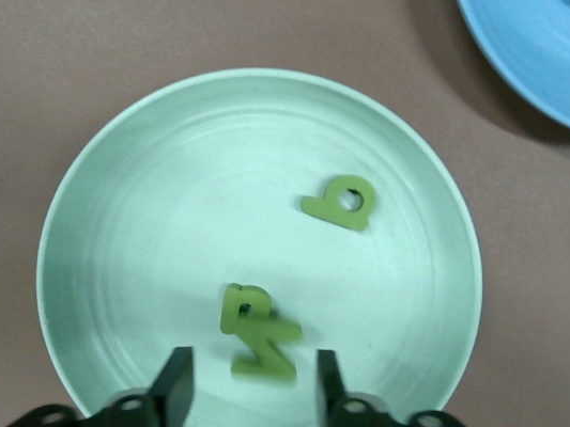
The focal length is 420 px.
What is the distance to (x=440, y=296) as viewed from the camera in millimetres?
194

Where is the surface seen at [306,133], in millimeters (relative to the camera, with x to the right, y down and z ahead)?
(10, -36, 190)

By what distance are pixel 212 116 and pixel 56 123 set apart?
0.081m

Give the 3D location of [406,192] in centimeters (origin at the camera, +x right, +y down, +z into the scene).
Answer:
(5.5, -0.9, 18.9)

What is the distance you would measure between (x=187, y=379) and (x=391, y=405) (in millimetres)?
105

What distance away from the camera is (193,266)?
20.1 centimetres

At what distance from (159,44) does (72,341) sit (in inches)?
5.75

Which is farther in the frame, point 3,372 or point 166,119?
point 3,372

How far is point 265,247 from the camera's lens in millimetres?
200

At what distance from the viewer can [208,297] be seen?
0.667 feet

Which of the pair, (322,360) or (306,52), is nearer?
(322,360)

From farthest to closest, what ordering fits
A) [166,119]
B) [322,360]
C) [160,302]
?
[160,302], [166,119], [322,360]

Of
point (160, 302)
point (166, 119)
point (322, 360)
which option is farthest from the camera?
point (160, 302)

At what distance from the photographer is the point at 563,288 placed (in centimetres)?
20.8

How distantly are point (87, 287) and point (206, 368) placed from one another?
0.233ft

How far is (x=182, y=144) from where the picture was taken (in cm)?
18.9

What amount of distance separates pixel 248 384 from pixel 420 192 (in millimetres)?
127

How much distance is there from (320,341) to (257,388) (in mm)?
41

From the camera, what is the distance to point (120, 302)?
0.656ft

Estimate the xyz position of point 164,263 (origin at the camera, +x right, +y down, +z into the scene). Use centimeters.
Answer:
(-5.9, 2.4, 20.1)

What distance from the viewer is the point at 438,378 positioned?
192 millimetres

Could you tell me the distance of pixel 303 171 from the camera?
0.639ft
